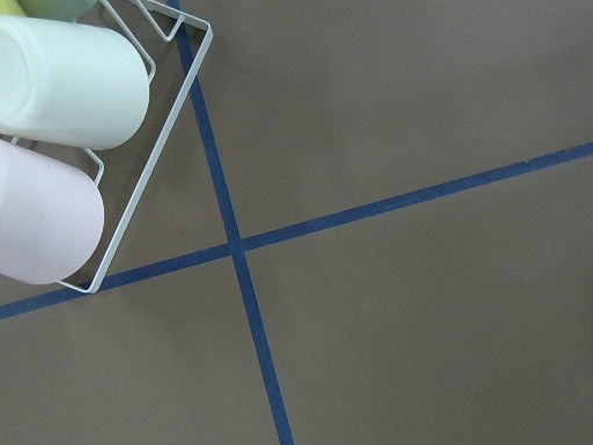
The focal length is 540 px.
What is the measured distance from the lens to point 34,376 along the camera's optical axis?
1.296 ft

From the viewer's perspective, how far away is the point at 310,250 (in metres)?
0.409

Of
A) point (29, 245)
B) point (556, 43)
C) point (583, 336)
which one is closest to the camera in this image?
point (29, 245)

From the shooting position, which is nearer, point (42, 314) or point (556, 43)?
point (42, 314)

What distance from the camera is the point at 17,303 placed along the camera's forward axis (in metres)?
0.404

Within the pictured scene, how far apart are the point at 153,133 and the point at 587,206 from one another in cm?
34.2

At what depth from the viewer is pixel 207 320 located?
1.316ft

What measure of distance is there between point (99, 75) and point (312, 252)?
0.194 m

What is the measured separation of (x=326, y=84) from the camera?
43.0cm

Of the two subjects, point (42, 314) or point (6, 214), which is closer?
point (6, 214)

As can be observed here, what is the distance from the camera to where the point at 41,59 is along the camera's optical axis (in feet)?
0.870

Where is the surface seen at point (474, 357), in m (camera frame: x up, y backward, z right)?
(-0.100, -0.396, 0.132)

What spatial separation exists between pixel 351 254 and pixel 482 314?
0.107m

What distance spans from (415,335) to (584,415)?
135mm

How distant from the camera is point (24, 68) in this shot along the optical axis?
0.264m

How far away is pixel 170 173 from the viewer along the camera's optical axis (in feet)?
1.375

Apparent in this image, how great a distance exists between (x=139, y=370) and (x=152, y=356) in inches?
0.53

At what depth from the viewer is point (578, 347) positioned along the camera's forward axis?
1.303 feet

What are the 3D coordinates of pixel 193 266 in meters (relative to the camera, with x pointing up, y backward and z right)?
(-0.033, -0.408, -0.078)

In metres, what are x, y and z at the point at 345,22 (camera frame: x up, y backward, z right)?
(0.162, -0.438, 0.039)

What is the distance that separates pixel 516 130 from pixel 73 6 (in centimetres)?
32.9

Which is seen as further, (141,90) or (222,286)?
(222,286)

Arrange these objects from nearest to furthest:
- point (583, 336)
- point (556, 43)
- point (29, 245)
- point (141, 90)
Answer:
point (29, 245), point (141, 90), point (583, 336), point (556, 43)
